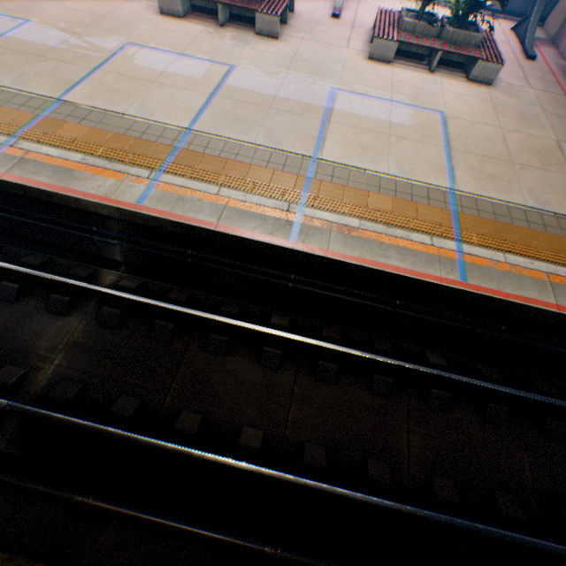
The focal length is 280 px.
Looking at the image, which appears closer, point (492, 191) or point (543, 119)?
point (492, 191)

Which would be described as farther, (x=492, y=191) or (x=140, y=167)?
(x=492, y=191)

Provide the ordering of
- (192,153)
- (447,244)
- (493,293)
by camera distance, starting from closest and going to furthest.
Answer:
(493,293) < (447,244) < (192,153)

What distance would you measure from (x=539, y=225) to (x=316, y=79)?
6.68 meters

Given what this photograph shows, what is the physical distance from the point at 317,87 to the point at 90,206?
656 cm

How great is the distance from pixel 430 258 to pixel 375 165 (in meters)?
2.52

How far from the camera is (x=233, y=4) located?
28.2 ft

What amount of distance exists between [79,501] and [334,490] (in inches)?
133

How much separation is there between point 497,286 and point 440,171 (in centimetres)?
299

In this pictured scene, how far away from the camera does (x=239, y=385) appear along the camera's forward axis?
4852 mm

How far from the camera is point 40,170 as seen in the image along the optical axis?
5.27m

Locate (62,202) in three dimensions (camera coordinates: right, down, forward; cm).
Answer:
(-411, -149, 527)

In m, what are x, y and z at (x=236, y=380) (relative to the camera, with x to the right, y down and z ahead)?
(-0.80, 1.69, 4.88)

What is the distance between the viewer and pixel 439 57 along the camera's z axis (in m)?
9.12

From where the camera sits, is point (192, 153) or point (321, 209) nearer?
point (321, 209)

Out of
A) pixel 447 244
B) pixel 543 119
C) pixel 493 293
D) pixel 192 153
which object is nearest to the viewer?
pixel 493 293

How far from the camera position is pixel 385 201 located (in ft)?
18.8

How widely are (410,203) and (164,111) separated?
588cm

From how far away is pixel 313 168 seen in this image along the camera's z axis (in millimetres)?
6051

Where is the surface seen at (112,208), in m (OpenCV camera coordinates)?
(-3.05, -1.34, 5.07)

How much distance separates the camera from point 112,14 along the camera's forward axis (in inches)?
349

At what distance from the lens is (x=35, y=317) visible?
510 cm

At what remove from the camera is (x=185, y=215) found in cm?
506
